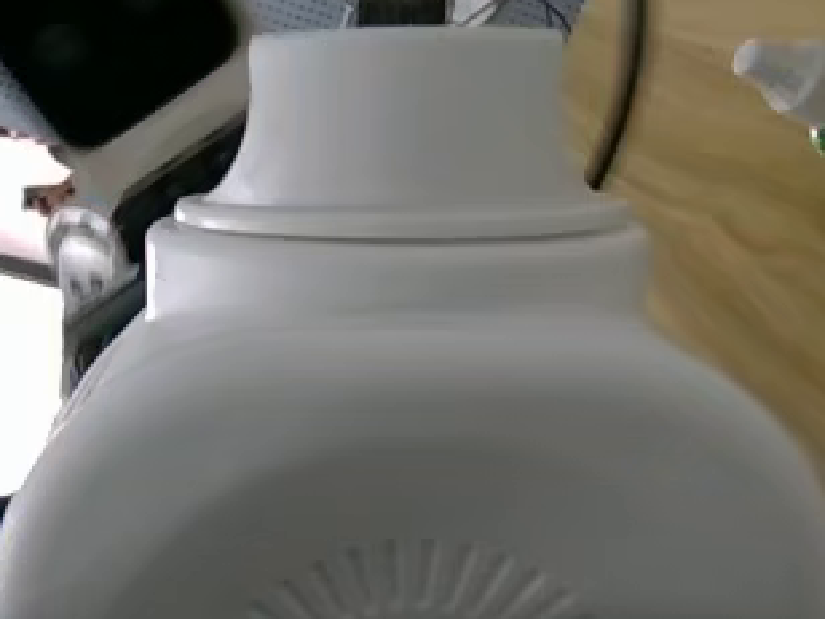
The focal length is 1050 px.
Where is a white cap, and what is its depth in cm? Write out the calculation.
Pixel: (810, 79)
Edges: (799, 41), (799, 119)
Span in the image = 119 - 41 = 78 px
Real span ≈ 2.7 cm
Distance = focal length × real span / span in the image = 1050 × 2.7 / 78 = 36.3 cm
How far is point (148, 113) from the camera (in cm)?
19.3
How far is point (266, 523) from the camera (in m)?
0.07
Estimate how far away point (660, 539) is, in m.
0.07
